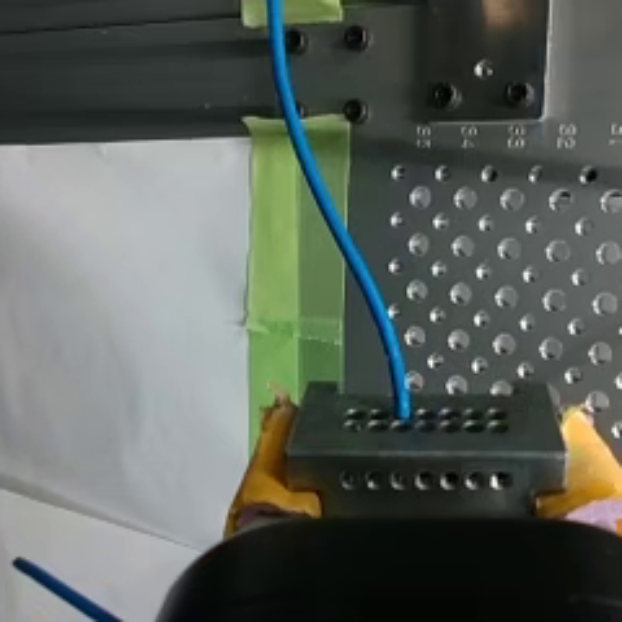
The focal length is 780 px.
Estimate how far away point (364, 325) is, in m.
0.350
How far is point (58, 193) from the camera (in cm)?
40.9
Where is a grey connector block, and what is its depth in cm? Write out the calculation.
Pixel: (426, 434)
Endpoints: (286, 449), (563, 449)
Size in the image = 563 - 286 = 277 px
Actual size ≈ 4.0 cm
Distance = focal length · actual size / size in the image = 780 · 4.0 / 277 = 11.3 cm
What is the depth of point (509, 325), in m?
0.325
